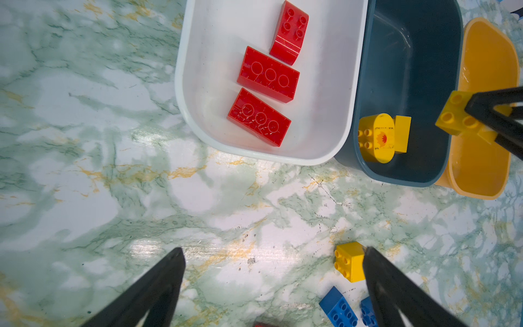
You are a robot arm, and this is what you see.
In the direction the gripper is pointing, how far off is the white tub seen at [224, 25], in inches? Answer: 7.1 in.
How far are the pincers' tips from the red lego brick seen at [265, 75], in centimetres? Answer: 17.2 cm.
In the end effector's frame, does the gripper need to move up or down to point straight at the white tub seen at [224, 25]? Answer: Up.
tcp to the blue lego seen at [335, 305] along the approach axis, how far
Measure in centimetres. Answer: 7.0 cm.
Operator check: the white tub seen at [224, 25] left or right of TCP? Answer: Left.
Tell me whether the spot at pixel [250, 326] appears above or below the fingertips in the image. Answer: Below.
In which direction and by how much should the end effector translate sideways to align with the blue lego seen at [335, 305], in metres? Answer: Right 0.085 m.
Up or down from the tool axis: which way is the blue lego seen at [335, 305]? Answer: Down.
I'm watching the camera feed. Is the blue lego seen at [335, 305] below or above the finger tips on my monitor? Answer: Below.
